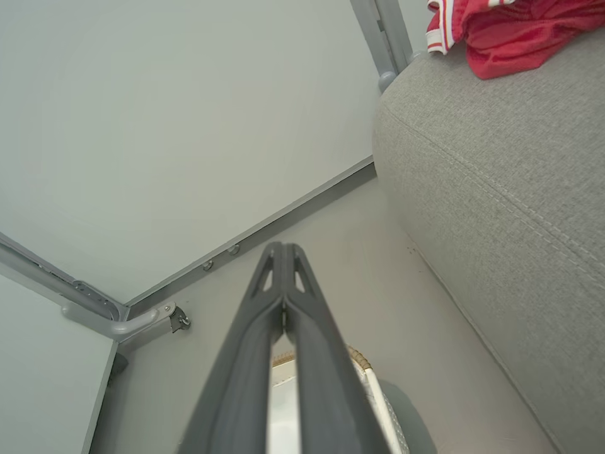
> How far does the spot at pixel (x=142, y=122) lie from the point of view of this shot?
about 61.9 centimetres
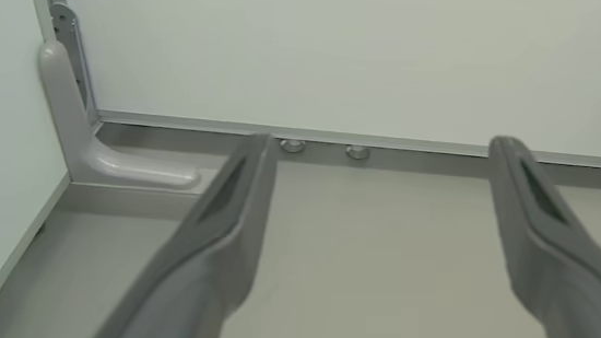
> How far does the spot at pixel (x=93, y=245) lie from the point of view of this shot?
about 72.4 centimetres
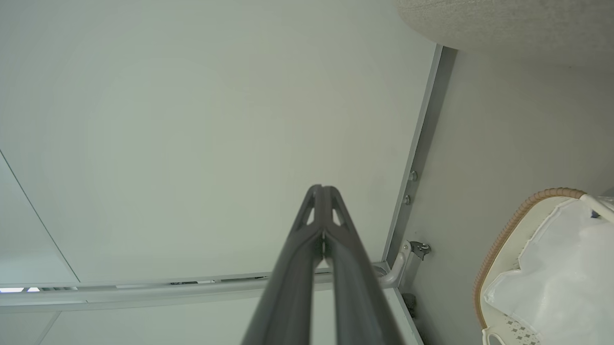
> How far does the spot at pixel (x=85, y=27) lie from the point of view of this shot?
about 54.5 centimetres
